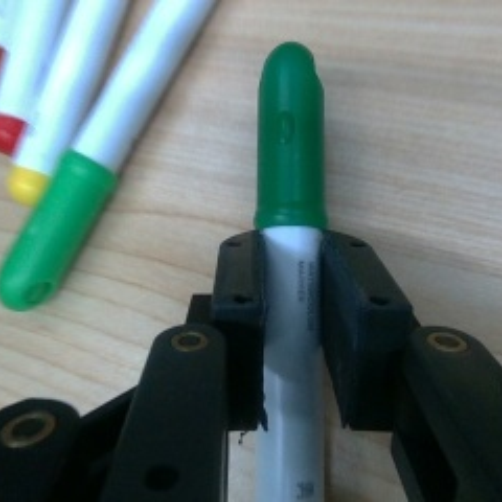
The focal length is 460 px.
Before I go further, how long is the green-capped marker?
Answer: Roughly 41 millimeters.
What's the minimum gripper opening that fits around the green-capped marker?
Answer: Roughly 14 millimeters.
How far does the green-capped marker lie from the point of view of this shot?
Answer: Roughly 96 millimeters.
